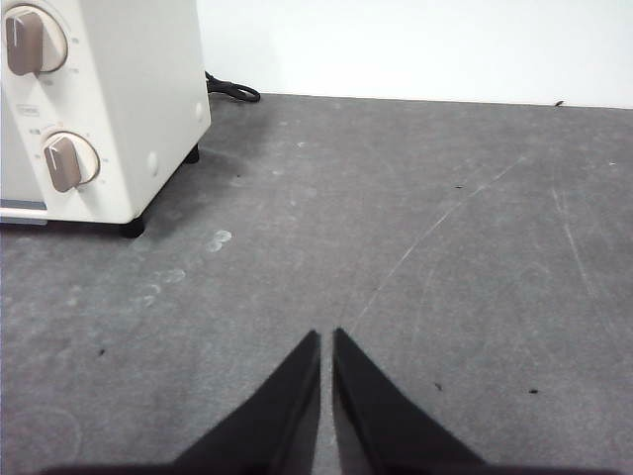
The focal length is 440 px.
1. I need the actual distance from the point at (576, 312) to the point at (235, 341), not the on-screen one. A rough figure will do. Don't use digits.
twenty-two centimetres
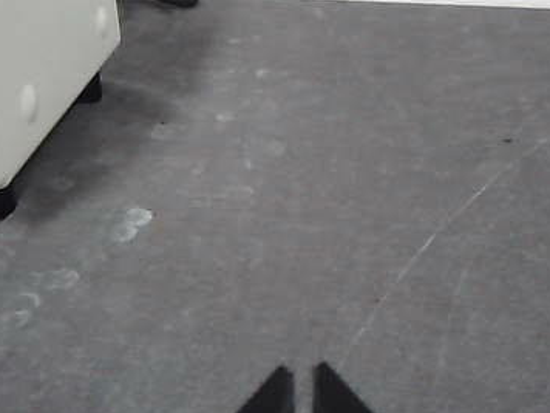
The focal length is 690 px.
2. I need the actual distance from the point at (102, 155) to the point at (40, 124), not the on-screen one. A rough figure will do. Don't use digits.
six centimetres
